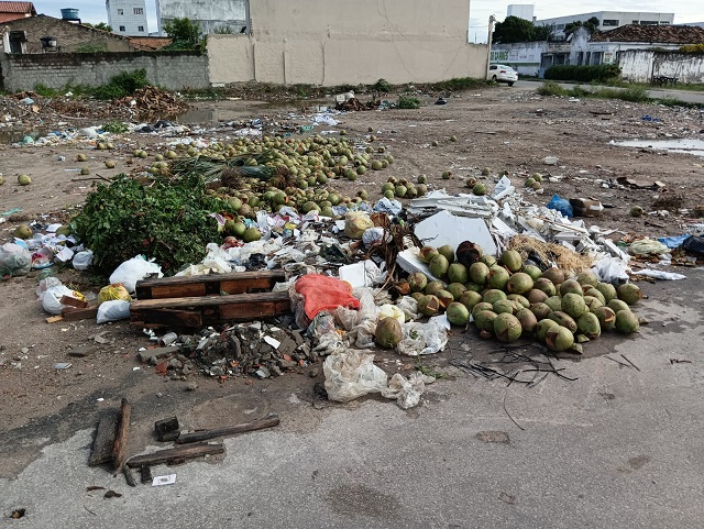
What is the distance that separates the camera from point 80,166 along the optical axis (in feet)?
35.1

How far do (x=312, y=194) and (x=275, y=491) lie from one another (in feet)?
17.6

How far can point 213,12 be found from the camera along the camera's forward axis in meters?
45.6

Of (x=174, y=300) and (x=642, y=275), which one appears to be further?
(x=642, y=275)

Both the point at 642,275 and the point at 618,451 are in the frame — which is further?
the point at 642,275

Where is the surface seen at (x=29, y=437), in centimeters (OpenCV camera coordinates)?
(-187, 100, 324)

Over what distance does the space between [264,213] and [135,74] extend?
19685 millimetres

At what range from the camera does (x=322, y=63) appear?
28.7 metres

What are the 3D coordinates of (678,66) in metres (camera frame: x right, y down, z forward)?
(21.25, -12.90, 36.41)

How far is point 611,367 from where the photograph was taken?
13.2ft

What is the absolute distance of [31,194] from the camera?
28.3ft

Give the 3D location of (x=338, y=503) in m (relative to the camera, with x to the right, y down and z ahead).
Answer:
(-0.07, 1.19, 2.79)

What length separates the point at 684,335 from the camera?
14.7 feet

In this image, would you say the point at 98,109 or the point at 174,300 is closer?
the point at 174,300

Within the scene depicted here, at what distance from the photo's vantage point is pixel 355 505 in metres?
2.77

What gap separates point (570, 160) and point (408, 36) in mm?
21305

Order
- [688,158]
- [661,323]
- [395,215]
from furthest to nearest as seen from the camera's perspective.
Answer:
[688,158], [395,215], [661,323]

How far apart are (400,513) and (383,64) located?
29.6 metres

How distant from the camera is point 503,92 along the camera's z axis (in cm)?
2878

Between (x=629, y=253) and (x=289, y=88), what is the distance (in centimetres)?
2416

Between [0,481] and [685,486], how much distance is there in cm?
355

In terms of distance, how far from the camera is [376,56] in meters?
29.6

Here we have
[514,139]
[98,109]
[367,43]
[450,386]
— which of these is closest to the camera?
[450,386]
